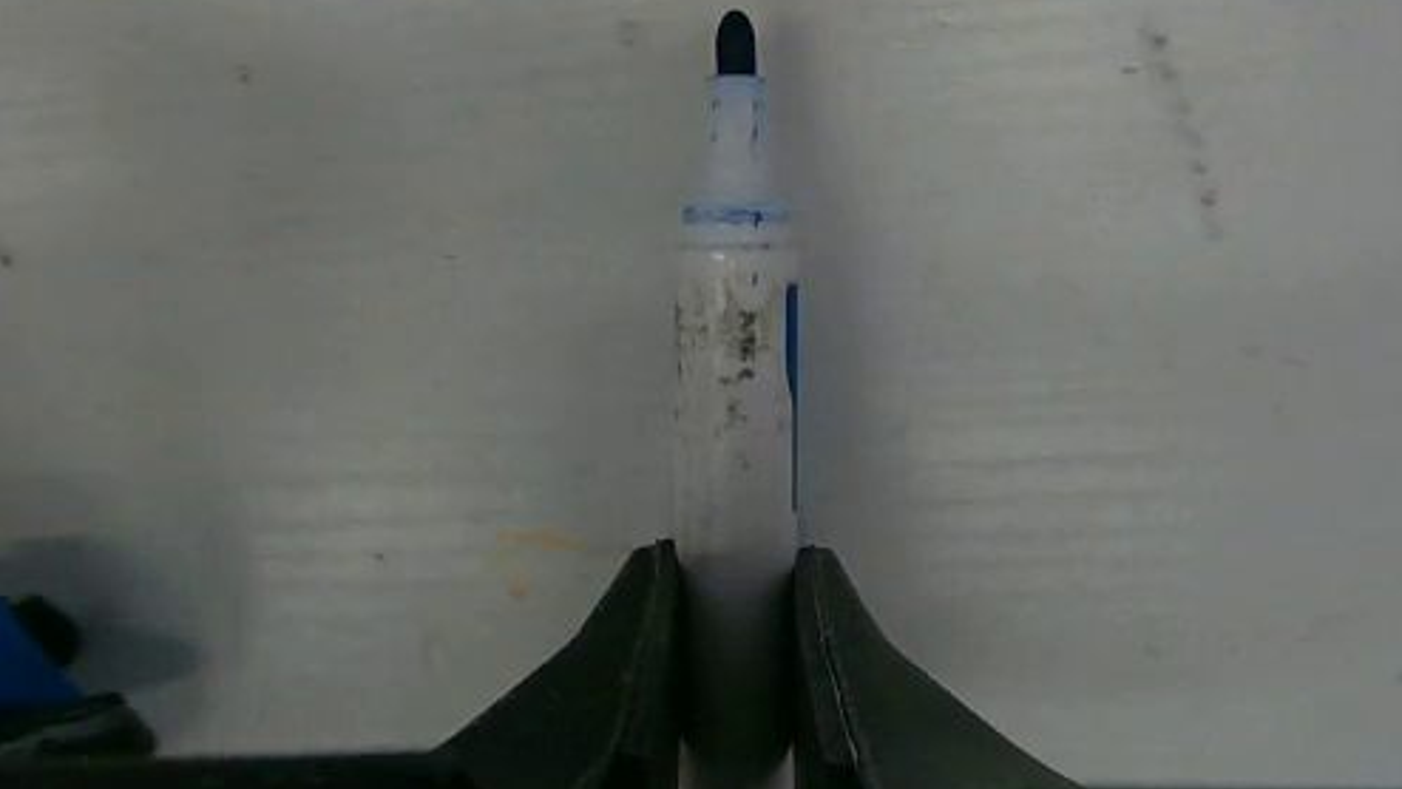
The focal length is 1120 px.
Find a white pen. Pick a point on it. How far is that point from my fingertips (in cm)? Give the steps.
Where the fingertips would meet: at (735, 521), depth ≈ 14.9 cm
White pen: at (739, 262), depth ≈ 12.6 cm
Ahead = object depth − fingertip depth = 12.6 − 14.9 = -2.3 cm
Right of the fingertips ≈ 0.1 cm
Down from the fingertips ≈ -3.2 cm
Total distance = √(ahead² + right² + down²) = √((-2.3)² + 0.1² + (-3.2)²) = 3.9 cm
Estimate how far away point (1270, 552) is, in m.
0.155
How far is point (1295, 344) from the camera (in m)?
0.148
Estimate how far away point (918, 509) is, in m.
0.155
